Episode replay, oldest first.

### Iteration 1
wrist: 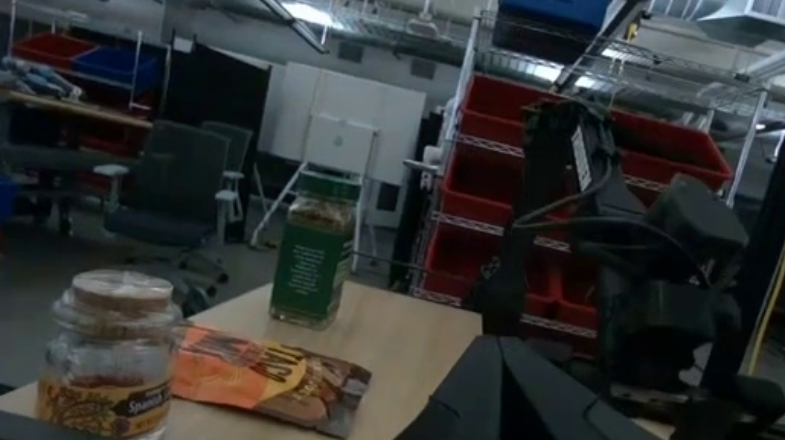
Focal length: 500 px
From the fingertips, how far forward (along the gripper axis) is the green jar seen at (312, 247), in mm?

252 millimeters

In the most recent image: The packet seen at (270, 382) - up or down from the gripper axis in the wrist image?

Down

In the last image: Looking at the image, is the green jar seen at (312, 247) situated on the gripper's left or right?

Left


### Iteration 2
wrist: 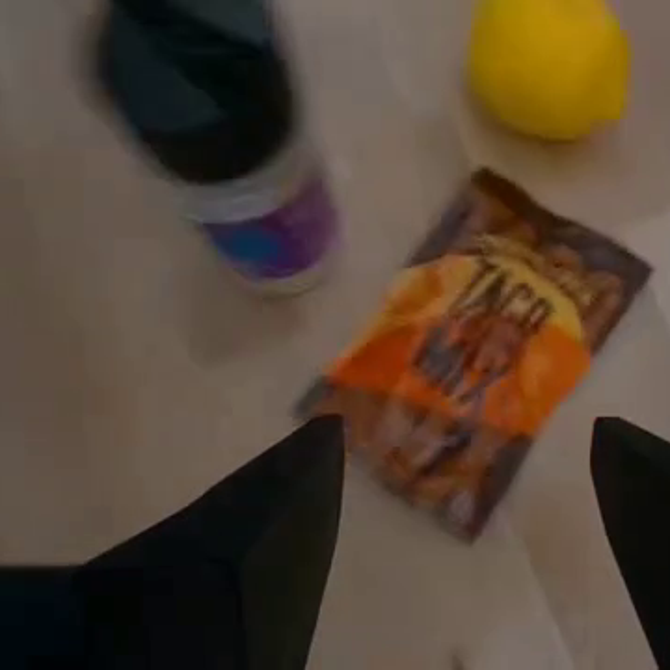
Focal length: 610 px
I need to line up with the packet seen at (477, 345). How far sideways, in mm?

Right 14 millimeters

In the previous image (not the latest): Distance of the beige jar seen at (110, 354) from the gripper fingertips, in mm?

147 millimeters

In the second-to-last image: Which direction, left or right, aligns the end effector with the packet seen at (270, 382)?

Left

